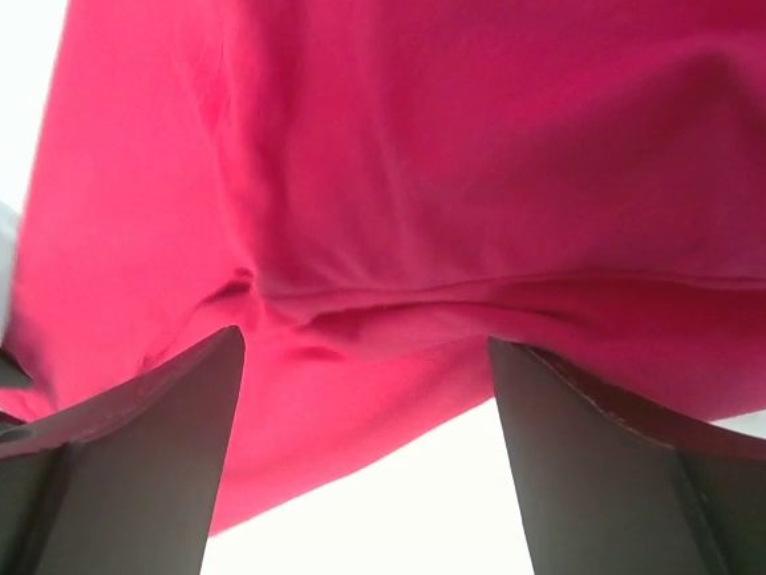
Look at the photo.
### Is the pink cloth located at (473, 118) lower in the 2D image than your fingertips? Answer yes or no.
no

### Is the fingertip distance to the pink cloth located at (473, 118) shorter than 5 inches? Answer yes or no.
yes

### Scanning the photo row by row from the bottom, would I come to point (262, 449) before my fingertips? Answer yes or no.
yes

